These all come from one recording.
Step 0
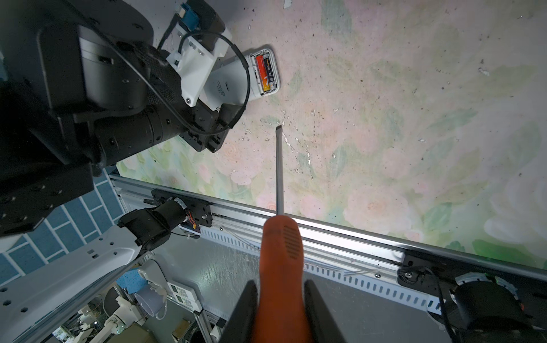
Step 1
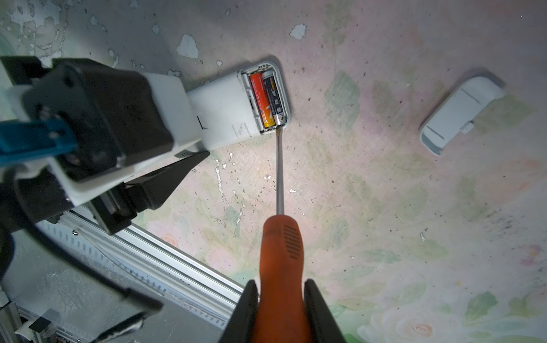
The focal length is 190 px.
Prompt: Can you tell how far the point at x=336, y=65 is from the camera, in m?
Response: Depth: 0.16 m.

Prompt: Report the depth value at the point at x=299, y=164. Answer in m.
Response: It's 0.20 m away.

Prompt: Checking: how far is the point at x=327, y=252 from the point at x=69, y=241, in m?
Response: Roughly 0.44 m.

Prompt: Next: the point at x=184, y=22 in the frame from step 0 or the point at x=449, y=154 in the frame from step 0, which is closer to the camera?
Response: The point at x=184, y=22 in the frame from step 0, it seems.

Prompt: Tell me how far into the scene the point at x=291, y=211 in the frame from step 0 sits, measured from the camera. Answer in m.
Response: Somewhere near 0.38 m.

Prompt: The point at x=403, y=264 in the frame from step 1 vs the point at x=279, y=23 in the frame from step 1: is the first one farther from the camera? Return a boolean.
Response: True

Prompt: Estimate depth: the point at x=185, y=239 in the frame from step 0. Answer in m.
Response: I'd estimate 0.58 m.

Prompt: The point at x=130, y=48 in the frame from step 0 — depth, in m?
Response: Its depth is about 0.13 m.

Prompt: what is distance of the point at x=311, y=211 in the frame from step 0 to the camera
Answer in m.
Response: Its depth is about 0.36 m.

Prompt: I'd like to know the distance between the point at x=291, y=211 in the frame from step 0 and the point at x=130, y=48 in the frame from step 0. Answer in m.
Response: I'd say 0.31 m.

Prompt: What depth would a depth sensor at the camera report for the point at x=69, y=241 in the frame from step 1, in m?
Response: Estimated at 0.34 m.

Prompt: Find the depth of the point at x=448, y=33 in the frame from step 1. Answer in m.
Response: Maybe 0.14 m.

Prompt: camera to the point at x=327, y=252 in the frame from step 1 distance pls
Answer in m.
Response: It's roughly 0.24 m from the lens.

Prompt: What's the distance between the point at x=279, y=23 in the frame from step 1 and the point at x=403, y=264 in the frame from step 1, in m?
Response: I get 0.27 m.

